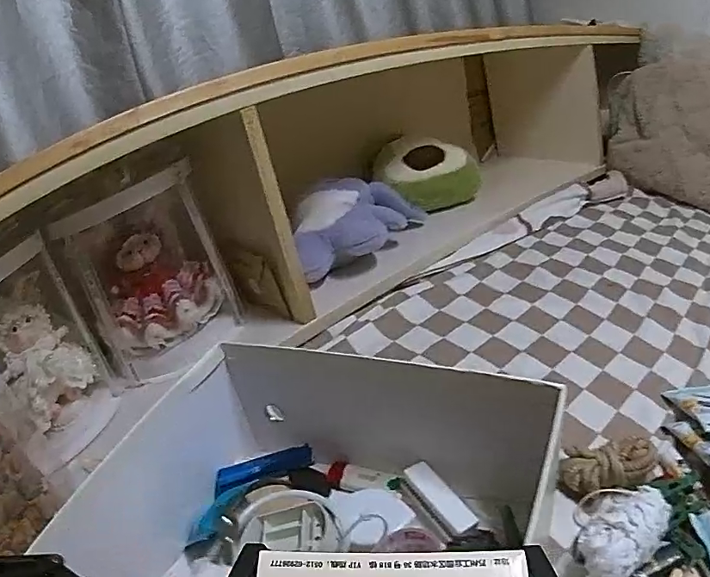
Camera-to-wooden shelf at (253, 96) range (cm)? 49.7 centimetres
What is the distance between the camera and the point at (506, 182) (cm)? 93.5 centimetres
